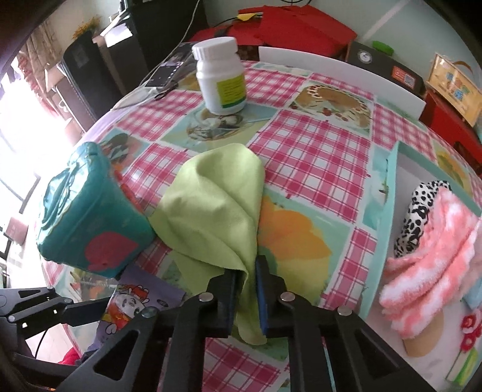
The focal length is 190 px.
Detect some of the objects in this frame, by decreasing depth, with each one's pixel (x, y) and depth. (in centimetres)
1. white pill bottle: [220, 75], 16.6 cm
2. purple cartoon packet: [137, 289], 12.0 cm

